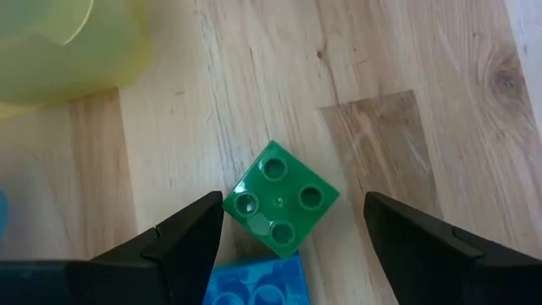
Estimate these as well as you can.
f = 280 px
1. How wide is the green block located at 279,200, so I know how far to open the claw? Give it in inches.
Around 1.2 inches across.
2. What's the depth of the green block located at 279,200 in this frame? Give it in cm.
Roughly 9.7 centimetres.
